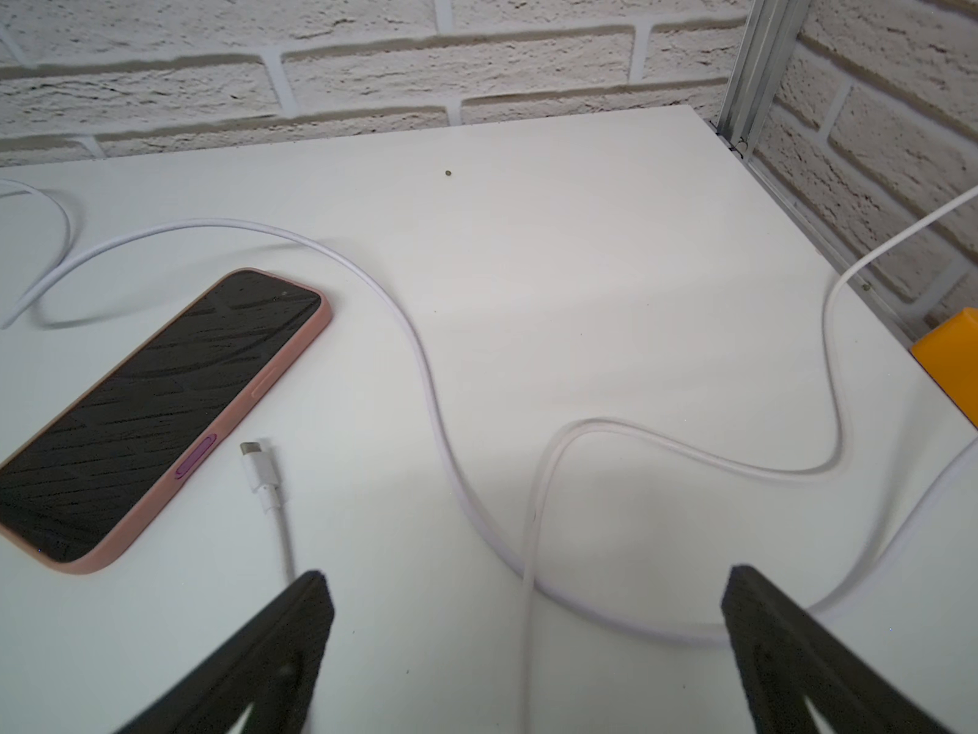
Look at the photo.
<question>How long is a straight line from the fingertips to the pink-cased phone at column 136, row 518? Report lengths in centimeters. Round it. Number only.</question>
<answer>18</answer>
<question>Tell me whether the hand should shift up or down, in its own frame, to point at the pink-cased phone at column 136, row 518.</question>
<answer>down</answer>
